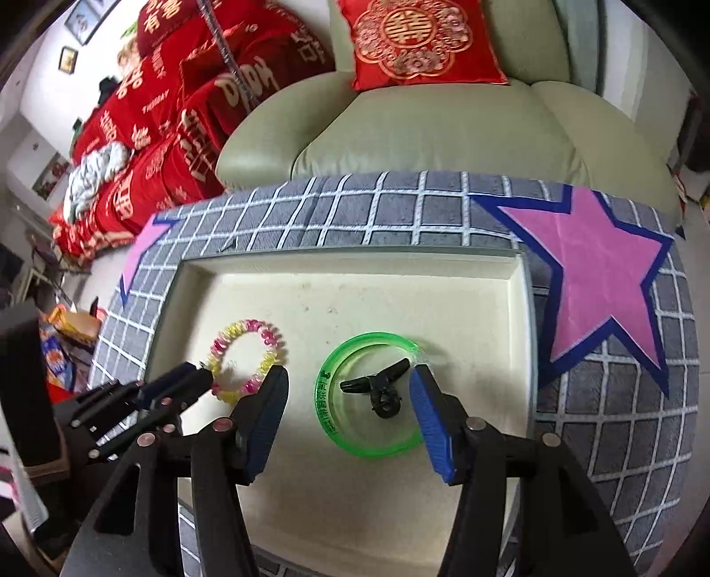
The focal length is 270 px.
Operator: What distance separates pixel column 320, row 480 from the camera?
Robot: 151 mm
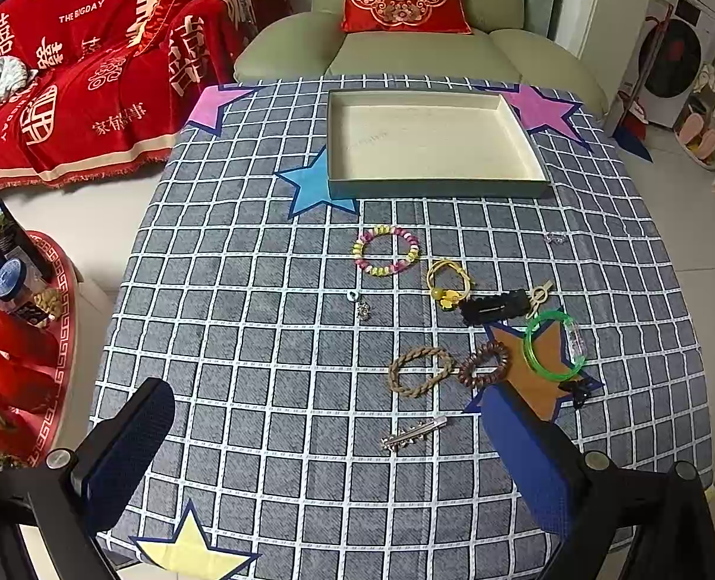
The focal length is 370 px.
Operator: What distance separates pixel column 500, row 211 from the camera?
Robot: 436 mm
